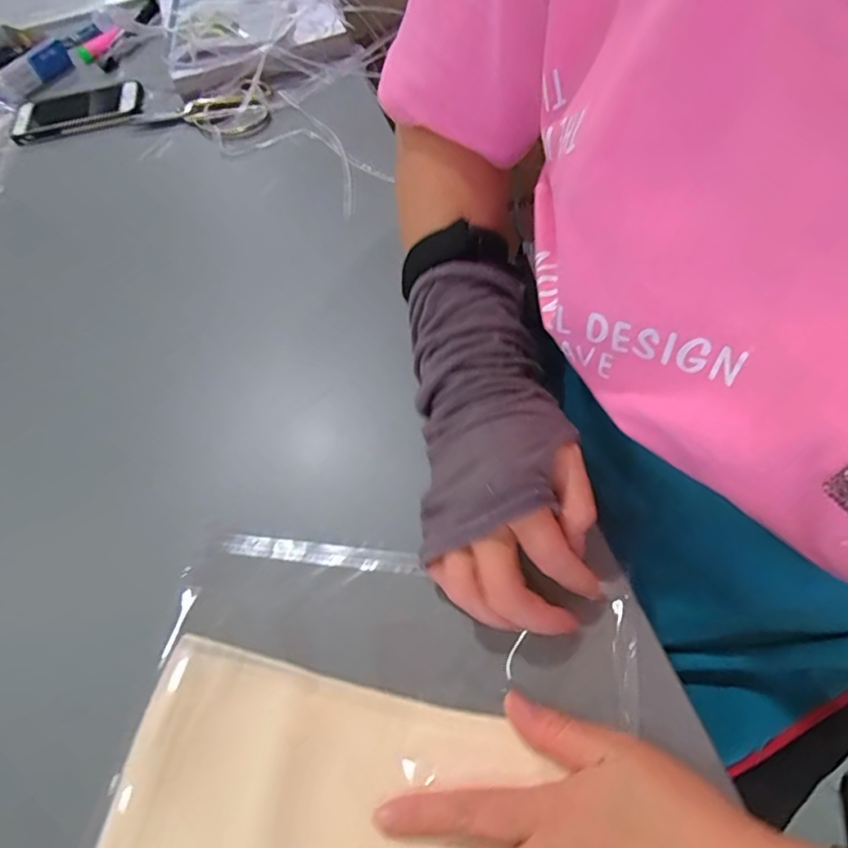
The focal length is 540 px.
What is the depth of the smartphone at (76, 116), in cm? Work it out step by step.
Edge pixels: (11, 127), (144, 98)
Physical span parallel to the image plane ~ 15.1 cm
Span in pixels = sqrt((144 - 11)**2 + (127 - 98)**2) = 136 px
Depth = focal length * physical span / span in pixels = 540 * 15.1 / 136 = 60.0 cm
